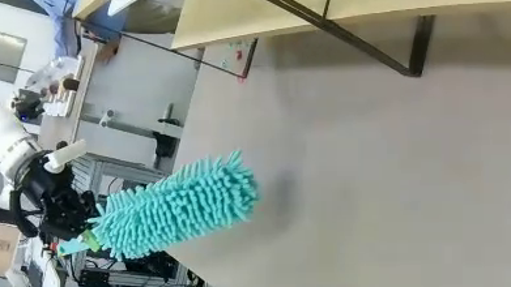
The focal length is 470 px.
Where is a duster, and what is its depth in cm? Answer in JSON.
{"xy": [175, 206], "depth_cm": 66.9}
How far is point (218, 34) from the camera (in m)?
0.645
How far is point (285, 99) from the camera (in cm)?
76.2
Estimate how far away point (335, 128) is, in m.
0.659
